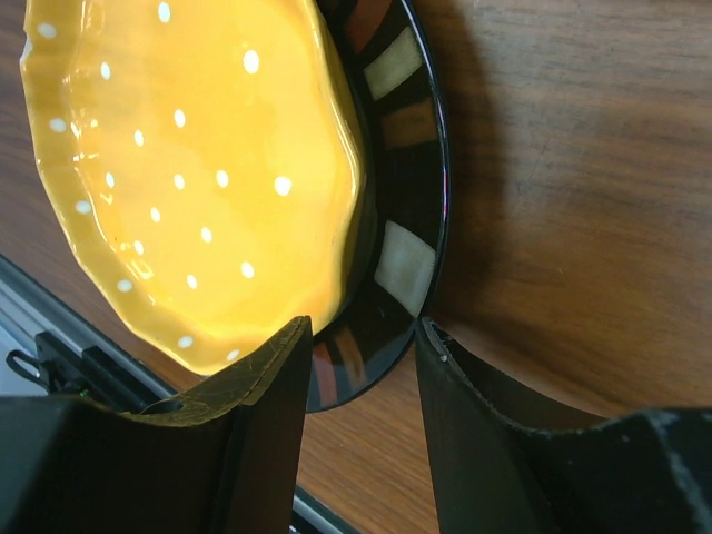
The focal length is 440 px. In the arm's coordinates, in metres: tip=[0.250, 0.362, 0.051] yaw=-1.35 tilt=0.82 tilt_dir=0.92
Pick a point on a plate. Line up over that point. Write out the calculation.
Plate: at (376, 33)
Spot straight below the gripper: (387, 311)
Gap right in the picture ≈ -0.003 m
Gap up in the picture ≈ 0.092 m
Picture right, in the arm's axes = (cos(yaw), sin(yaw)) = (cos(-1.35), sin(-1.35)) = (0.219, -0.976)
Picture up, in the arm's axes = (-sin(yaw), cos(yaw)) = (0.976, 0.219)
Move = gap right × picture right + gap up × picture up = -0.003 × (0.219, -0.976) + 0.092 × (0.976, 0.219) = (0.089, 0.023) m
Goal = tip + move = (0.250, 0.362) + (0.089, 0.023) = (0.339, 0.385) m
Length of the move = √(0.089² + 0.023²) = 0.092 m
Lined up already (within 0.02 m)? 0.092 ≥ 0.02, so no
